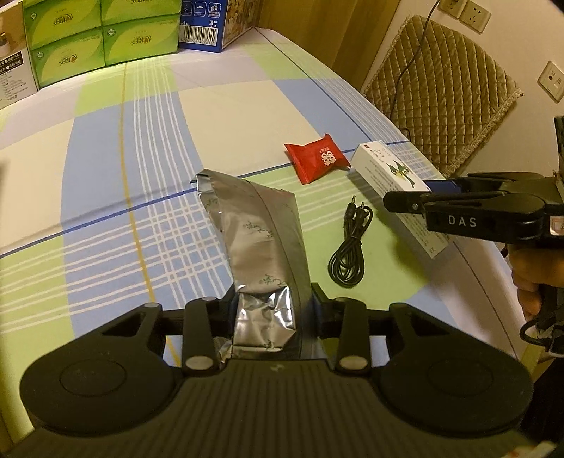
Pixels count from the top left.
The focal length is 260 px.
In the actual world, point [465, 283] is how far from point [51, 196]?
43.6 cm

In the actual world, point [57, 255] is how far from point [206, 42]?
41.4 cm

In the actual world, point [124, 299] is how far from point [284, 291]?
12.5 cm

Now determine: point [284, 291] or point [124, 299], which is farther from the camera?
Point [124, 299]

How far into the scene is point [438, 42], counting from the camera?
52.5 cm

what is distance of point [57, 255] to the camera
15.9 cm

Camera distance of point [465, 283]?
23.0 cm

